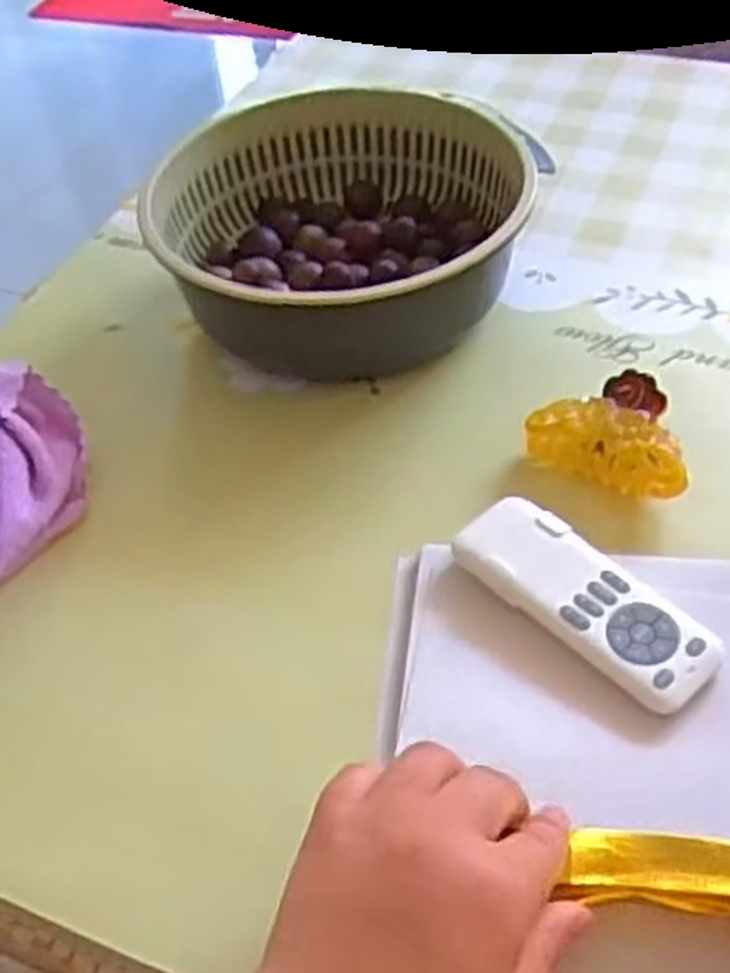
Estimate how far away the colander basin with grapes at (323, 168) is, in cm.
63.7
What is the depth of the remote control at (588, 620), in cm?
46.1
